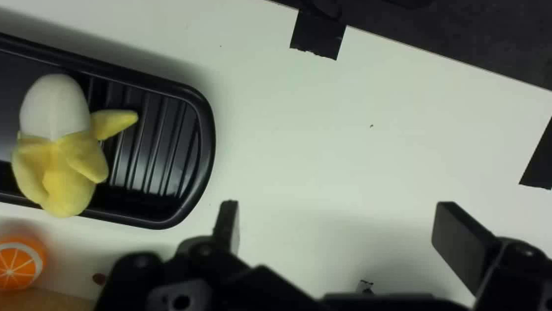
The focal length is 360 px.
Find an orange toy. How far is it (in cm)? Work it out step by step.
Location: (16, 260)
Endpoints: (12, 289), (15, 236)
Apparent size = sqrt((15 - 12)**2 + (289 - 236)**2) = 53 px
Actual size ~ 5.2 cm
Depth = focal length * actual size / apparent size = 360 * 5.2 / 53 = 35.3 cm
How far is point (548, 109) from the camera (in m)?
0.43
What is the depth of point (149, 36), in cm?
33.9
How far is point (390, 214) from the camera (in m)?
0.45
